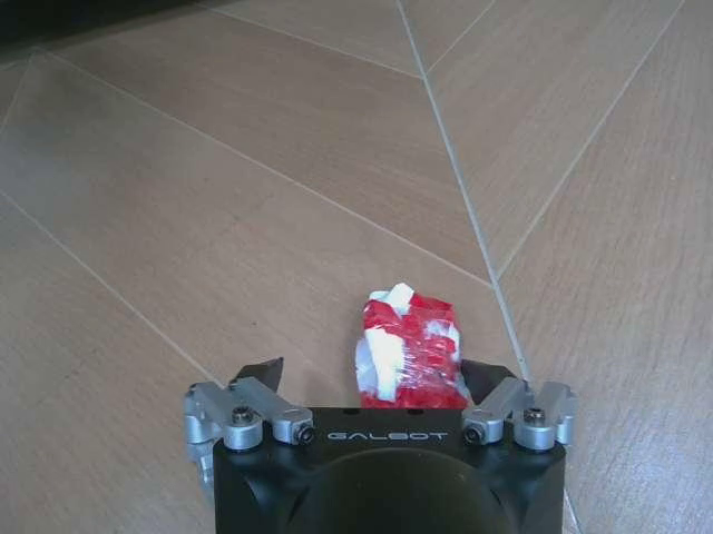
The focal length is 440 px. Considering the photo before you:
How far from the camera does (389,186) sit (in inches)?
11.55

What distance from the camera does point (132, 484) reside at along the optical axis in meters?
0.212

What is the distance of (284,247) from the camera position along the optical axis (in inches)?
10.90

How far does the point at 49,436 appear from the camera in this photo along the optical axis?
228 mm

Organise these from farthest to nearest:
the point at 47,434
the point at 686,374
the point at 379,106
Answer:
1. the point at 379,106
2. the point at 47,434
3. the point at 686,374

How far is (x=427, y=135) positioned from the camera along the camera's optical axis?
12.40 inches

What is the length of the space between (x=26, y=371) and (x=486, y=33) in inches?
16.15

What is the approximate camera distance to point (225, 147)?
333mm

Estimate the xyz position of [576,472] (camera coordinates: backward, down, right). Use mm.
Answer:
(-195, 91, 101)

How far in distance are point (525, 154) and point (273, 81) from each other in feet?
0.711

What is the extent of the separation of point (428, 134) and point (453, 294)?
0.432 feet

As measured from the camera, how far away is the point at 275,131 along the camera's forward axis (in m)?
0.336

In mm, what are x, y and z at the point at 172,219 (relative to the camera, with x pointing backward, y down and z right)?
(-302, -35, -125)

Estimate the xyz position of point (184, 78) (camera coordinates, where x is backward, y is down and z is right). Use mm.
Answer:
(-389, -173, -151)

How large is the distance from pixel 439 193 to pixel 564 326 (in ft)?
0.371

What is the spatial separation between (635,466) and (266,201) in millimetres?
251

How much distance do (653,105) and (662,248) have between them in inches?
4.72

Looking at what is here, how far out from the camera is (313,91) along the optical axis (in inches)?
14.03

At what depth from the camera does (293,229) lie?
284mm

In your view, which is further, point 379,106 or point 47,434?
point 379,106

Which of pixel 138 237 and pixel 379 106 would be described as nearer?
pixel 138 237

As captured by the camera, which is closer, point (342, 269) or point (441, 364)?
point (441, 364)

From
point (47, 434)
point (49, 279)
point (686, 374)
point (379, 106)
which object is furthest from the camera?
point (379, 106)
